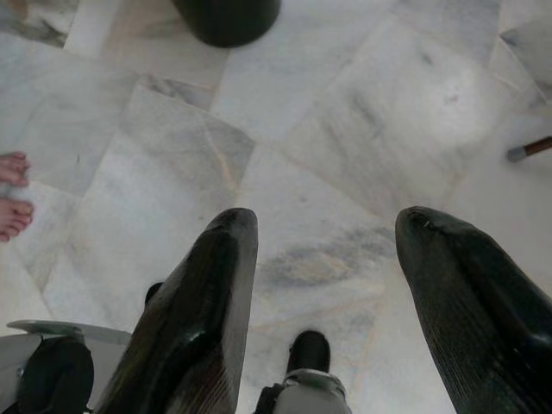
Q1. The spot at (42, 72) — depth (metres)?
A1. 0.898 metres

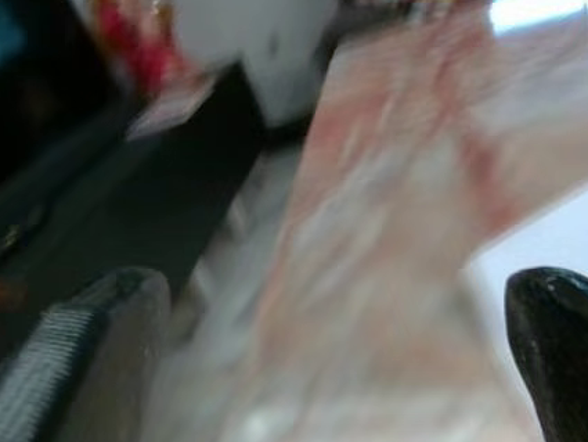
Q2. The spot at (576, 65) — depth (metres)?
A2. 0.500 metres

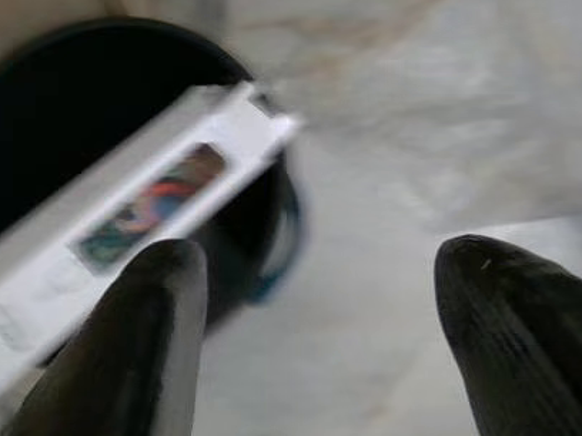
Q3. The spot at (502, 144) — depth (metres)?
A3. 0.804 metres

